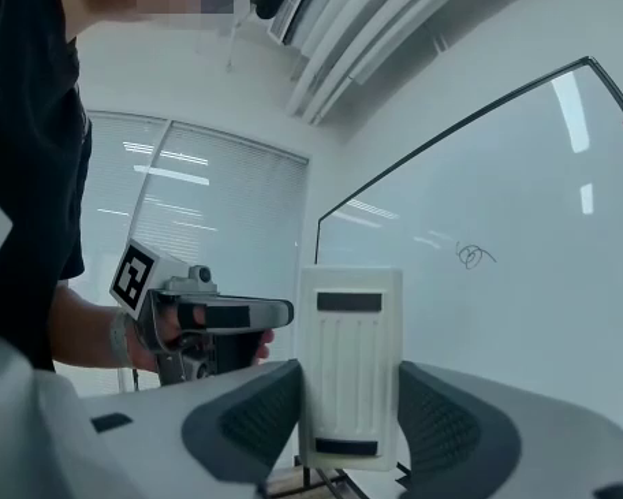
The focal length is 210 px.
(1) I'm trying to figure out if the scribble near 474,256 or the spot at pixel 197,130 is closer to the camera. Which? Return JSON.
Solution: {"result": "scribble near 474,256"}
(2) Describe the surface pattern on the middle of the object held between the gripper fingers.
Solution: It has raised vertical ribs.
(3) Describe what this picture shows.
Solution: A gripper holds a white ribbed object upright near a whiteboard, while a person in a dark shirt on the left holds a handheld device in a room with blinds.
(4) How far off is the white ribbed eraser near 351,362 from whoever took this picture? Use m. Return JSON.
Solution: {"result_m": 0.10}
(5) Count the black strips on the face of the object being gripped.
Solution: There are two black strips.
